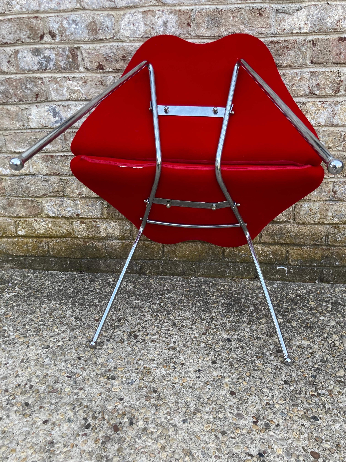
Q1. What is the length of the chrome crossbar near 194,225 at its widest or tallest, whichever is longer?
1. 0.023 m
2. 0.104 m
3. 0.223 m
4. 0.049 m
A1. 3

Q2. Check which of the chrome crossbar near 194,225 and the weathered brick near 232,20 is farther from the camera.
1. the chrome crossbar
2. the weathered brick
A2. 2

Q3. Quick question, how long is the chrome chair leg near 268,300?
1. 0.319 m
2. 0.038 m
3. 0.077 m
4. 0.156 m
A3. 1

